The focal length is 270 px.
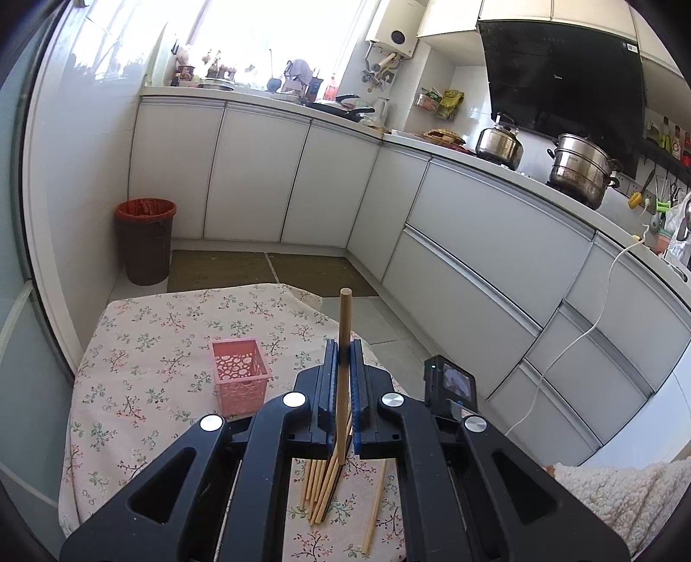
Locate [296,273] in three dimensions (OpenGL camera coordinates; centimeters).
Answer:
(-24.0, 4.7, -129.8)

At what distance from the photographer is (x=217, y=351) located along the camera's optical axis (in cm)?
34.6

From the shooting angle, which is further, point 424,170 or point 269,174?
point 269,174

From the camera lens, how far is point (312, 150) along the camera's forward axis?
1.131 meters

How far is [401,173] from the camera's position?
1.140m

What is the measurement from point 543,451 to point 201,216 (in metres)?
1.619

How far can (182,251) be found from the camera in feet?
3.667

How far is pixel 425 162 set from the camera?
1.006 m

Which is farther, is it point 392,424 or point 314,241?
point 314,241

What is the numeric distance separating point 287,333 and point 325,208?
3.056ft

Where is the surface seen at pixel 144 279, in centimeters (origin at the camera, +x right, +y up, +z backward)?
(-79.8, 1.2, -84.0)

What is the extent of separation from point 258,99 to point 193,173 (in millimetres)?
418

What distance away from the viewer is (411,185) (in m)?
1.089

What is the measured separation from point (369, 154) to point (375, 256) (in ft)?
1.746

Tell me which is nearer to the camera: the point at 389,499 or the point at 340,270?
the point at 389,499

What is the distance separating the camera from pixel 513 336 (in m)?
0.697

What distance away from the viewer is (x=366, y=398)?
0.081m

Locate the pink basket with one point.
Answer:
[240,375]
